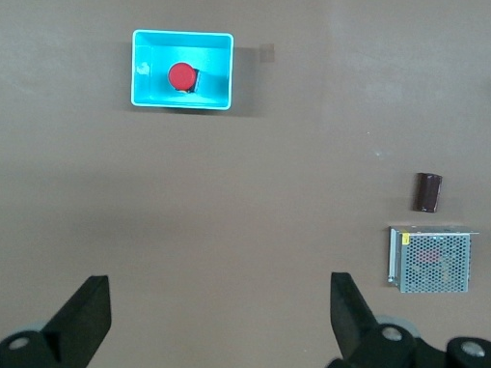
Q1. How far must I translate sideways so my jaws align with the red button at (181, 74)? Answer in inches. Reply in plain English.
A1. Measured left/right from the fingertips, the red button at (181, 74) sits 3.2 in to the left.

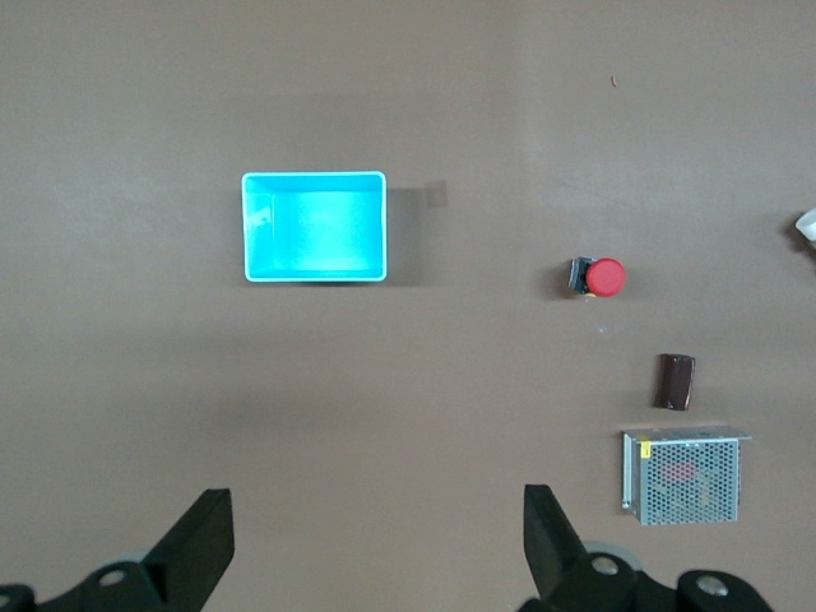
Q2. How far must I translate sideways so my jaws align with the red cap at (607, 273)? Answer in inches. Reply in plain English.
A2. Measured left/right from the fingertips, the red cap at (607, 273) sits 8.0 in to the right.

